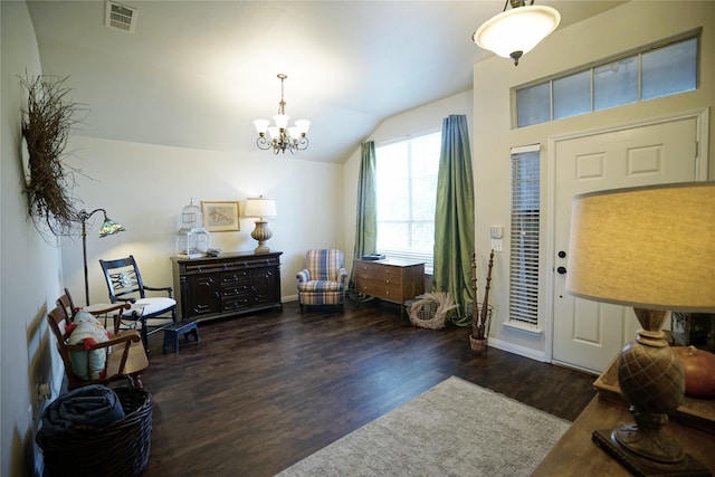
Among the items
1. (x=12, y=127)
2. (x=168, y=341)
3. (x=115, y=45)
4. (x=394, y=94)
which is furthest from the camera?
(x=394, y=94)

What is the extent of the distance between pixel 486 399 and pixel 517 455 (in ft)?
1.97

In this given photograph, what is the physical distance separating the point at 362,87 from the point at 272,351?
3.33 m

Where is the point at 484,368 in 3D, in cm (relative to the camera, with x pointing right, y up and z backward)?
(119, -122, -310)

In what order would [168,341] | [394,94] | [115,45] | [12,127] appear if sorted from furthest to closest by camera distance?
[394,94], [168,341], [115,45], [12,127]

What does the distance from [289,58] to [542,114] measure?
258 cm

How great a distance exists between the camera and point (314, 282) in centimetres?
504

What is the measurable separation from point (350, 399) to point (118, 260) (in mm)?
3187

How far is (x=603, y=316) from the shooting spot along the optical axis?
2805 millimetres

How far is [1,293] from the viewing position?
1.35m

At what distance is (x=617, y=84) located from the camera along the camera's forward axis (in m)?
2.74

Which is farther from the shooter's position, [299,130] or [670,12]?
[299,130]

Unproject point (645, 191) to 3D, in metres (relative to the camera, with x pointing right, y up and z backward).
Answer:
(0.71, 0.12, -0.82)

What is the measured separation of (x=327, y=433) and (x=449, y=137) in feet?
12.0

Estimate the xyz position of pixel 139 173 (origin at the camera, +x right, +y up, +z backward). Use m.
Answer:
(-2.87, 0.85, -4.33)

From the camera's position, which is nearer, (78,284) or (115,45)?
(115,45)

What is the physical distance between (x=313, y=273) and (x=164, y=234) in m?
2.22

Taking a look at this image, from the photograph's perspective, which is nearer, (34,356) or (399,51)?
(34,356)

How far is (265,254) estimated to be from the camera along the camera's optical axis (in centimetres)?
492

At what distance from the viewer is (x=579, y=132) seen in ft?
9.41

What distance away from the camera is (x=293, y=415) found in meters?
2.42

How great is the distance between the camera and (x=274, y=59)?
341 cm

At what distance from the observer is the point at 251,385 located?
2842 millimetres
